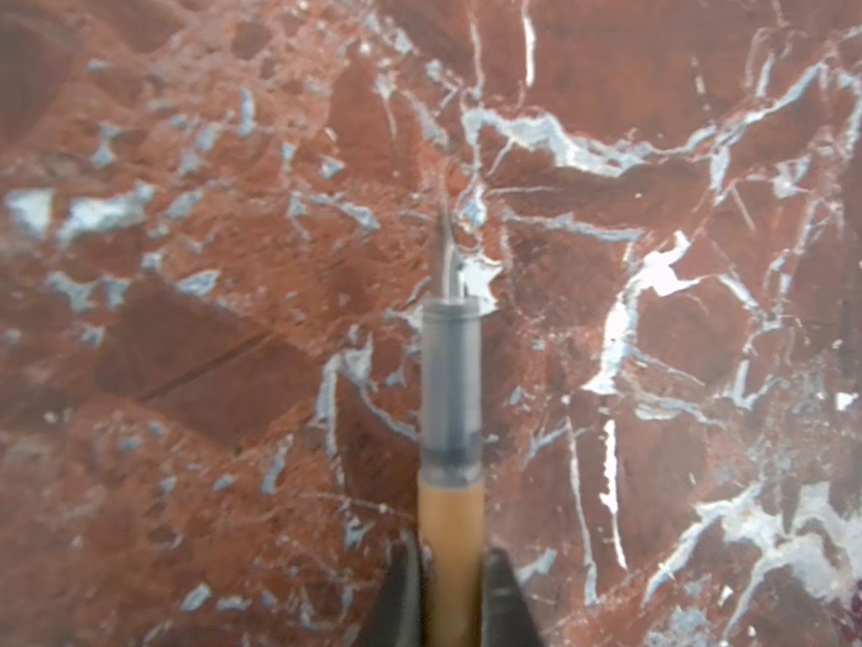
<question>Please give the three-axis offset from the jaws to the tan pen at <451, 389>. Reply in plain English.</question>
<answer>The TCP reaches the tan pen at <451, 389> after a tool-frame translation of 1 mm right, 29 mm up and 17 mm forward.</answer>
